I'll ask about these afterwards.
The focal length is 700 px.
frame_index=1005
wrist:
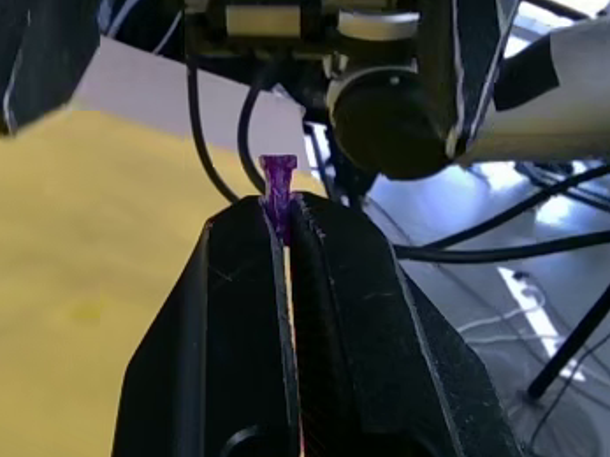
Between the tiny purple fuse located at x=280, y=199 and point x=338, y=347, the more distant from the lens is the tiny purple fuse located at x=280, y=199.
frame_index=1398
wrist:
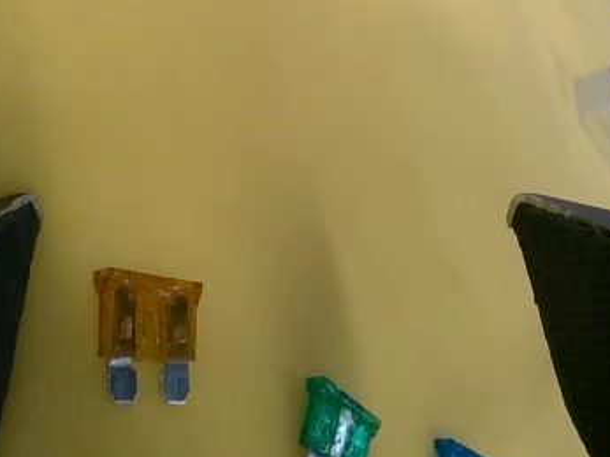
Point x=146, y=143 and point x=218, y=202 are 1.8 centimetres apart.
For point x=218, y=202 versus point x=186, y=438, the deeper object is point x=218, y=202.
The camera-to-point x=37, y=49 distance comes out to 10.4 centimetres.
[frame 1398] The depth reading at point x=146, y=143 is 11.7 centimetres.
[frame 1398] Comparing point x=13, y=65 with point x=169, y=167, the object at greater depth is point x=169, y=167.
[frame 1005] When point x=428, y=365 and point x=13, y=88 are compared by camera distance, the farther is point x=13, y=88.
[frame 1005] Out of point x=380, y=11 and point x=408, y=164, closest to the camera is point x=380, y=11.
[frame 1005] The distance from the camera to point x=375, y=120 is 33.6 centimetres.
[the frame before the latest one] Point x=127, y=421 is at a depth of 6.2 centimetres.
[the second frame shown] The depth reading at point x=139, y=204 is 11.2 centimetres.
